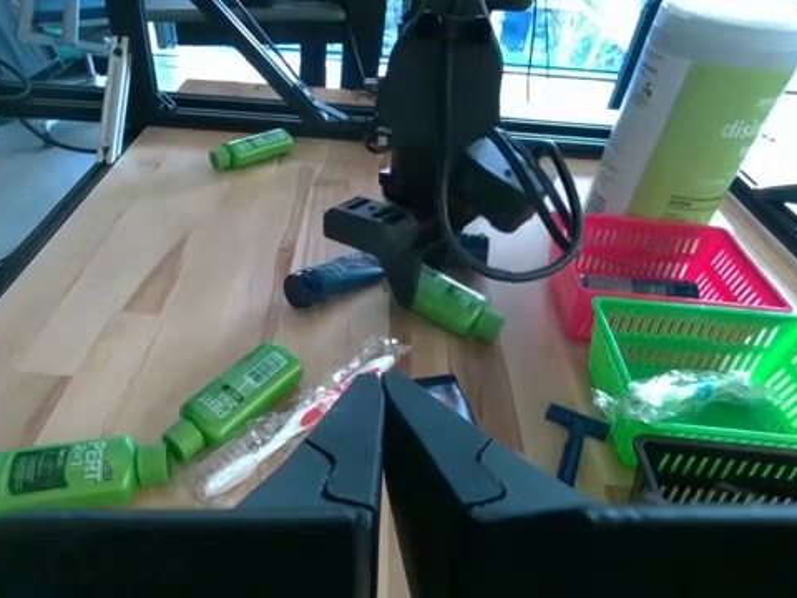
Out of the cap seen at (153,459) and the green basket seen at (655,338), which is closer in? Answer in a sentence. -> Comparing the cap seen at (153,459) with the green basket seen at (655,338), the nearer to the camera is the cap.
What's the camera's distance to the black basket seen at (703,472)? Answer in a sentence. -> From the viewpoint of this photo, the black basket seen at (703,472) is 0.296 meters away.
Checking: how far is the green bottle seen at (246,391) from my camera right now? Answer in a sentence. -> The green bottle seen at (246,391) lies at roughly 0.338 meters from the camera.
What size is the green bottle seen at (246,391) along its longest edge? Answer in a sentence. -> At full length, the green bottle seen at (246,391) measures close to 0.097 meters.
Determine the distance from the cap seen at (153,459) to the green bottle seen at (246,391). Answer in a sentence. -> Measured in 3D, the distance from the cap seen at (153,459) to the green bottle seen at (246,391) is 0.067 meters.
